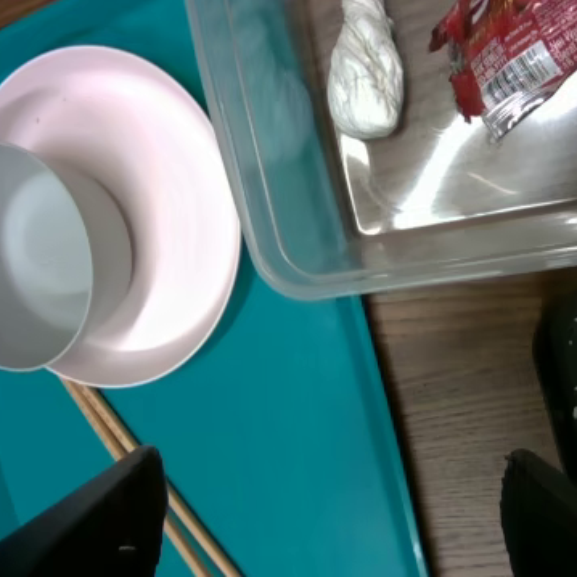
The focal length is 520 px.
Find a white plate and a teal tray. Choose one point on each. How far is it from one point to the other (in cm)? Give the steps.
White plate: pixel (90, 108), depth ≈ 29.6 cm
Teal tray: pixel (265, 423), depth ≈ 29.8 cm
Difference across the image ≈ 20.6 cm
Depth difference = 29.8 - 29.6 = 0.2 cm
Total distance = sqrt(difference across the image^2 + depth difference^2) = sqrt(20.6^2 + 0.2^2) = 20.6 cm
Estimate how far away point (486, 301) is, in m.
0.255
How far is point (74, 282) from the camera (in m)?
0.317
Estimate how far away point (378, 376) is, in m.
0.263
